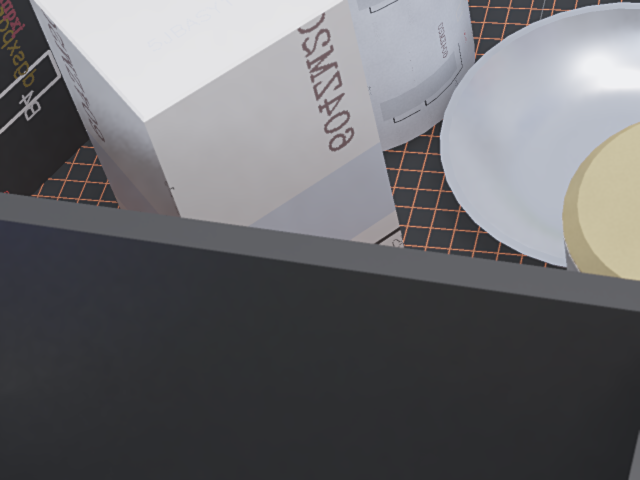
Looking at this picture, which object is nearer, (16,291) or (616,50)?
(16,291)

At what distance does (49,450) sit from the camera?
1.482ft

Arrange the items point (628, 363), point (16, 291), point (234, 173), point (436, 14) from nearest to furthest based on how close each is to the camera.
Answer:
point (628, 363) → point (16, 291) → point (234, 173) → point (436, 14)

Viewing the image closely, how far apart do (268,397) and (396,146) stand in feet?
0.689

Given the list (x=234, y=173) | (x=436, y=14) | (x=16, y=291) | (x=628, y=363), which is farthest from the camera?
(x=436, y=14)

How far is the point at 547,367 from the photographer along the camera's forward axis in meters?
0.341

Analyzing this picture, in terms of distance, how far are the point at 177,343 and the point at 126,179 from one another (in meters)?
0.131

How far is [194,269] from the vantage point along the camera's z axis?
0.353 metres

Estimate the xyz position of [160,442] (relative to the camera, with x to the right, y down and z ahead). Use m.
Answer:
(-0.042, 0.053, 0.426)

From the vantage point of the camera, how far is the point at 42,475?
0.467 meters

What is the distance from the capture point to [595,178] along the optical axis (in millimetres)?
399

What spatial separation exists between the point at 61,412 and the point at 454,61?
0.688 feet

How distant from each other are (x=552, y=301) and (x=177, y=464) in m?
0.148

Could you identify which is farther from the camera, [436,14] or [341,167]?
[436,14]

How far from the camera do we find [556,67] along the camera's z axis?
0.574 metres

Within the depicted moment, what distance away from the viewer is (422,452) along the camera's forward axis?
38.7cm

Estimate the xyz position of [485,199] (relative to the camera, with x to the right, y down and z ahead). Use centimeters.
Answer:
(5.5, -1.3, 54.1)

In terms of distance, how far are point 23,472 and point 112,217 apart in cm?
14.1

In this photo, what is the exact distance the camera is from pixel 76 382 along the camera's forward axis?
41.3cm

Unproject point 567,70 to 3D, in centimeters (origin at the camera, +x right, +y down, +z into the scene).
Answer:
(8.7, -6.0, 57.5)

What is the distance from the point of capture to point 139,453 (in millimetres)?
435

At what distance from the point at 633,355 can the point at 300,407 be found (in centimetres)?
9.2
